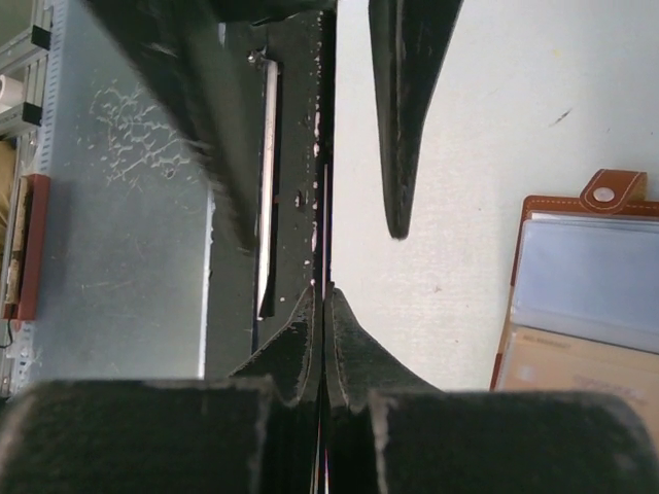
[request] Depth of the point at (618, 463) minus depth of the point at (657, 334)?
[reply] -20 cm
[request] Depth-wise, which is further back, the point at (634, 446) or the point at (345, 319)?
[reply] The point at (345, 319)
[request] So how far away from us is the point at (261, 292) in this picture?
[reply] 38 cm
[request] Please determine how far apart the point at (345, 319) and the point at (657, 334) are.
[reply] 20 cm
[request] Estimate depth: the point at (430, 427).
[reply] 3 cm
